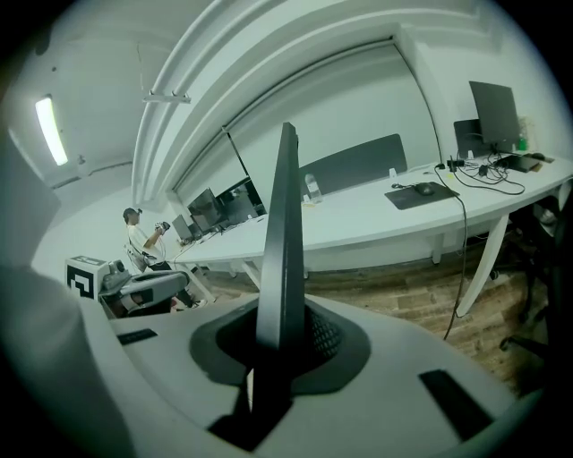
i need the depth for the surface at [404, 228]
12.4 inches

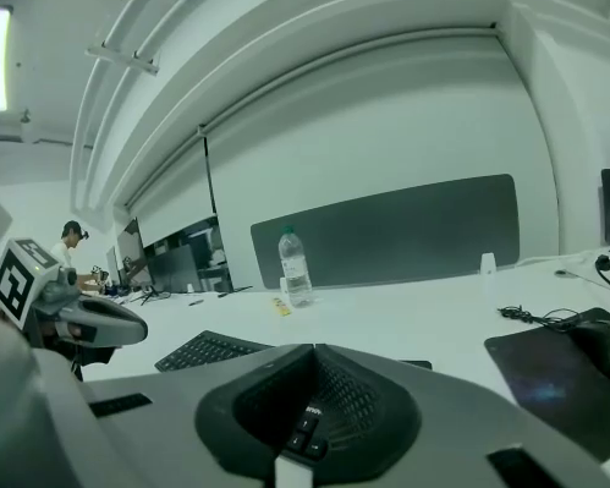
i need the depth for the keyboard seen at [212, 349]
11.9 inches

